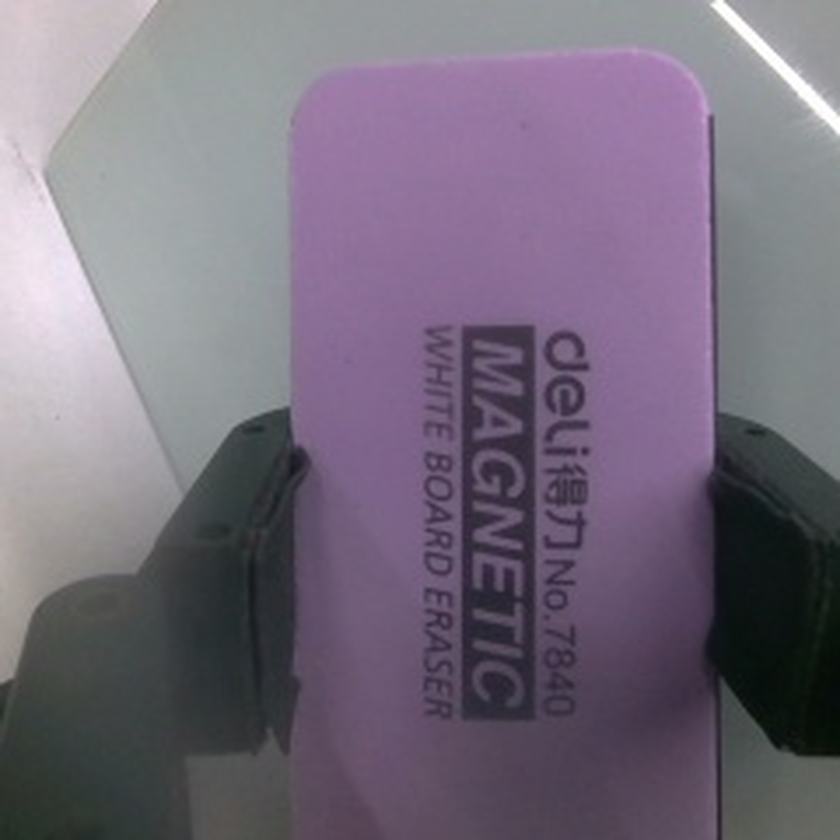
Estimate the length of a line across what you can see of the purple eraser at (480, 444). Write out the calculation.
Real span ≈ 4.6 cm
Endpoints: (299, 444), (712, 444)
Span in the image = 712 − 299 = 413 px
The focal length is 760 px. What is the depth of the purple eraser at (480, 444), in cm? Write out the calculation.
Depth = focal length × real span ÷ span in the image = 760 × 4.6 ÷ 413 = 8.5 cm
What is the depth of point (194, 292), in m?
0.162
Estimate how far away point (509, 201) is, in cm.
8.4
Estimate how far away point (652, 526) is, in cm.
8.2
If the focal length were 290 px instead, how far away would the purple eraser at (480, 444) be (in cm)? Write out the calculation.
Depth = focal length × real span ÷ span in the image = 290 × 4.6 ÷ 413 = 3.2 cm
